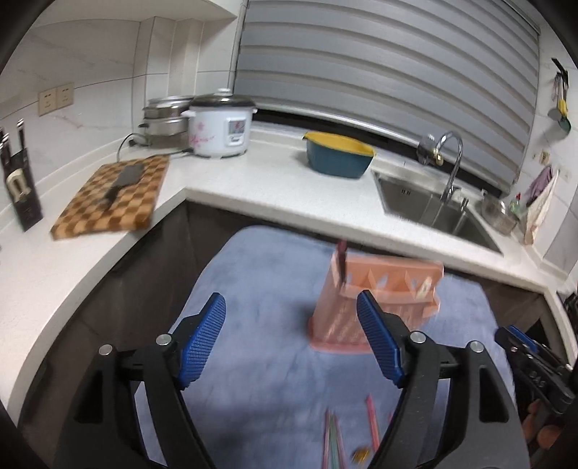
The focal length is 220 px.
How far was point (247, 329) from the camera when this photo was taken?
323mm

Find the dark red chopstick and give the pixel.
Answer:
(341, 261)

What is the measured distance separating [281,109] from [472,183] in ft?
3.724

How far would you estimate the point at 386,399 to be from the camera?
239 mm

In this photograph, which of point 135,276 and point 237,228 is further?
point 237,228

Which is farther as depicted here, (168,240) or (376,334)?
(168,240)

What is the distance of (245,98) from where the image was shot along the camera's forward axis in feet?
2.272

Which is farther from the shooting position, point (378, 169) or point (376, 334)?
point (378, 169)

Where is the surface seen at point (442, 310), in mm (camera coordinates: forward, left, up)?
(389, -341, -171)

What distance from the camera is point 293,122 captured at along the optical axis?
1.019 metres

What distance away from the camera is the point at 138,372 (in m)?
0.057

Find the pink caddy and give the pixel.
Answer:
(397, 309)

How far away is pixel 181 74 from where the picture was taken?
775 millimetres

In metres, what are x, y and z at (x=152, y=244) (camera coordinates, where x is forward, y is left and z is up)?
(0.488, 0.346, -0.027)

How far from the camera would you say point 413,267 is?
28.9 cm

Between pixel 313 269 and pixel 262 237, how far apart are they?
147 millimetres

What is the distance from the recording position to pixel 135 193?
0.447 m

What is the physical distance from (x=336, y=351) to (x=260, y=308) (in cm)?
14.5

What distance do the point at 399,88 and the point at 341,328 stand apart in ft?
3.394
